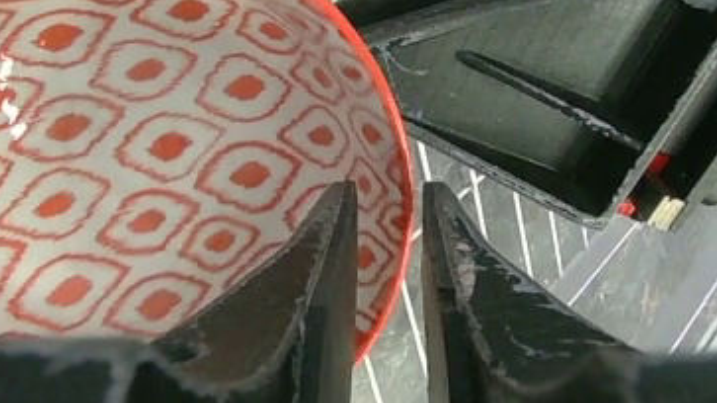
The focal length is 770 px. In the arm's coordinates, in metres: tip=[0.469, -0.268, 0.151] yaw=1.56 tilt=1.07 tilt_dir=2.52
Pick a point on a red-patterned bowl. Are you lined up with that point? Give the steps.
Red-patterned bowl: pixel (68, 111)
Where the gripper would land if lowered straight down: (244, 163)
Offset right in the image ≈ -0.030 m
Offset up in the image ≈ 0.013 m
Image right, in the arm's axes = (cos(yaw), sin(yaw)) = (cos(1.56), sin(1.56)) = (0.011, 1.000)
Image up, in the arm's axes = (-sin(yaw), cos(yaw)) = (-1.000, 0.011)
Move = offset right × image right + offset up × image up = -0.030 × (0.011, 1.000) + 0.013 × (-1.000, 0.011) = (-0.013, -0.030) m
New position = tip + move = (0.469, -0.268) + (-0.013, -0.030) = (0.456, -0.298) m
Length of the move = √((-0.013)² + (-0.030)²) = 0.033 m
Lined up (within 0.02 m)? 0.033 ≥ 0.02, so no
